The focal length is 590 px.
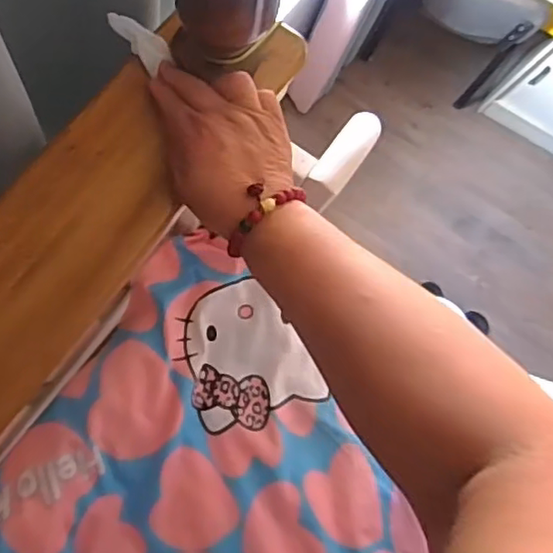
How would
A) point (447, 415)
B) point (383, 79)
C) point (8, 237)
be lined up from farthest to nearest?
point (383, 79) > point (8, 237) > point (447, 415)

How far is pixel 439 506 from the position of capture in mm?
331

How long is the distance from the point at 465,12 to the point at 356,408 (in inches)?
86.56

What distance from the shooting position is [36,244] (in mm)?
402

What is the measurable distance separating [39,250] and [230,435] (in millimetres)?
423

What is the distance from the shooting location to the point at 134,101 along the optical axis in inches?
16.95

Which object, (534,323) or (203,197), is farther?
(534,323)

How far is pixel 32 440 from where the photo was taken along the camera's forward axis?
0.693 m

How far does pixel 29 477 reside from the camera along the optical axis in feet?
2.229

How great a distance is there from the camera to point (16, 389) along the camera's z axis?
1.262 feet

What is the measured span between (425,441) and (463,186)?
2.641 metres

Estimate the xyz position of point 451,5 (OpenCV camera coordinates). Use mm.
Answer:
(617, -994, 2211)

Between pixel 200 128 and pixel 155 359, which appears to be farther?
pixel 155 359

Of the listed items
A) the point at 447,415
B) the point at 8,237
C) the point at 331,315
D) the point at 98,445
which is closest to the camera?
the point at 447,415

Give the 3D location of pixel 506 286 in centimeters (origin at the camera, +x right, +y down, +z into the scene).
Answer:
(89.6, -1.0, 284.0)

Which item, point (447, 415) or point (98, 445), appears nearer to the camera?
point (447, 415)

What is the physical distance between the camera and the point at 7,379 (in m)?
0.382

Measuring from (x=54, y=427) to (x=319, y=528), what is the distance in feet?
1.022

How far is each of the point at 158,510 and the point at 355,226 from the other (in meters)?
1.874

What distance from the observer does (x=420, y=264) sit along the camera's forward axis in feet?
8.610

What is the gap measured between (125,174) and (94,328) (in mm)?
405

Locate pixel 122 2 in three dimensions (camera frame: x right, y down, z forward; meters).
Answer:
(-0.126, -0.230, 0.454)

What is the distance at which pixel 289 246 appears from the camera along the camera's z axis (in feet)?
1.248
